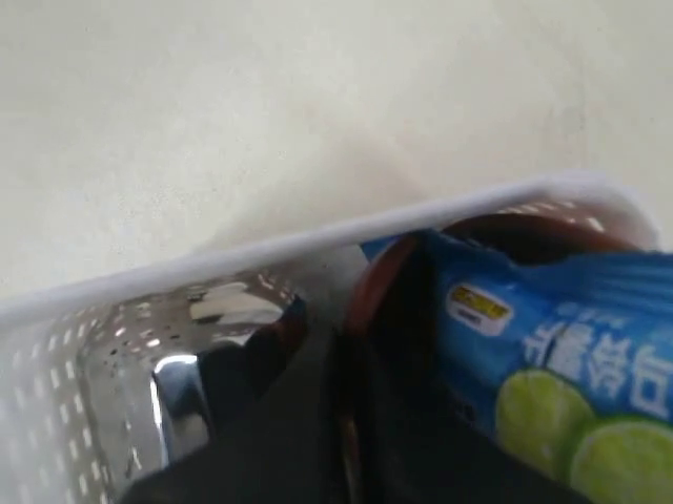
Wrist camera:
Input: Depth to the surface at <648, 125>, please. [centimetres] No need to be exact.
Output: 19 cm.
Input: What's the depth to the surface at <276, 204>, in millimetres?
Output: 180 mm or so.
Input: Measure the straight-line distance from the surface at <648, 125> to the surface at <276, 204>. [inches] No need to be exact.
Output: Looks like 6 in.
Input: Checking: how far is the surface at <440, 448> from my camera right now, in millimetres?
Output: Depth: 68 mm.
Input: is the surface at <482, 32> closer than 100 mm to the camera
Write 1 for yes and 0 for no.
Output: 0
